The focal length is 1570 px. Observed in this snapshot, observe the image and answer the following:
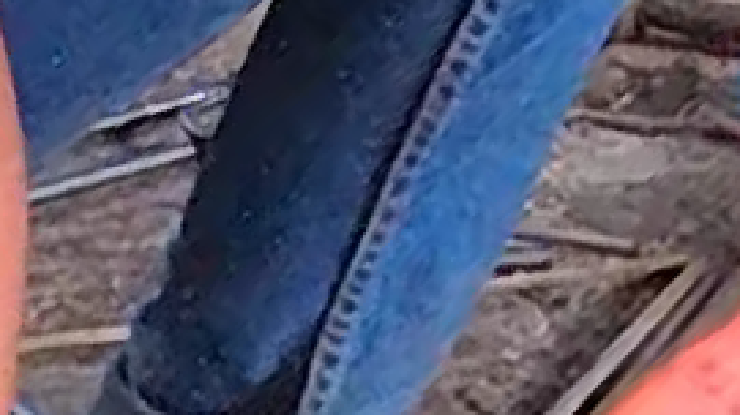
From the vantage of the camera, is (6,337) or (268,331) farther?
(268,331)

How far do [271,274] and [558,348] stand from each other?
18.66 inches

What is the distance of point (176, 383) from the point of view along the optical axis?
0.557 meters

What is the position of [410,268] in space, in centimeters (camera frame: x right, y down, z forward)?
(1.4, 2.1, 54.4)

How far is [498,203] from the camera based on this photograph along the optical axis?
1.814ft

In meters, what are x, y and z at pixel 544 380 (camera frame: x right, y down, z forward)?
(0.105, 0.105, 0.957)

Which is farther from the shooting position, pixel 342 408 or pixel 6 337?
pixel 342 408

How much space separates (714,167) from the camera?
1.208 metres

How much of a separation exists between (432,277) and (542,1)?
0.339 feet

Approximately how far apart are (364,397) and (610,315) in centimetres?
48.8

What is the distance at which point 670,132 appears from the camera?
1.260 meters

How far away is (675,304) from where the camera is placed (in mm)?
1046

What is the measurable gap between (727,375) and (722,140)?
1187 mm

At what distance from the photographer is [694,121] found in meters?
1.284

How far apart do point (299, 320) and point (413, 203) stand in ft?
0.188

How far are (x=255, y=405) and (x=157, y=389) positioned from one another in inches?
1.59

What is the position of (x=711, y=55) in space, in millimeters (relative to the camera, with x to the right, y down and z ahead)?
(297, -132, 1393)

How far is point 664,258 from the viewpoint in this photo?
3.558 feet

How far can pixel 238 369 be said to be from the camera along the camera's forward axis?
1.798 ft

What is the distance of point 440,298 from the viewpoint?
0.560 m

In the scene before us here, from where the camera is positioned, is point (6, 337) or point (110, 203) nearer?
point (6, 337)
